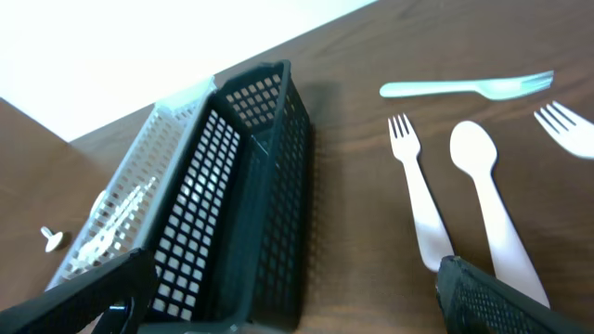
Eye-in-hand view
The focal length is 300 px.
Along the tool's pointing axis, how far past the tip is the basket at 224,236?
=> ~205 mm
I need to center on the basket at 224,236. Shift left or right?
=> left
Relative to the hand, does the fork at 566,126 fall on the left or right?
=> right
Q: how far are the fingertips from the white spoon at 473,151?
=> ~234 mm
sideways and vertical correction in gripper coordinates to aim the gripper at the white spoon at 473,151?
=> right: 156 mm; down: 26 mm
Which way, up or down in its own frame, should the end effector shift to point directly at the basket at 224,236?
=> down
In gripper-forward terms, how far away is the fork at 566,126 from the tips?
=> ~157 mm
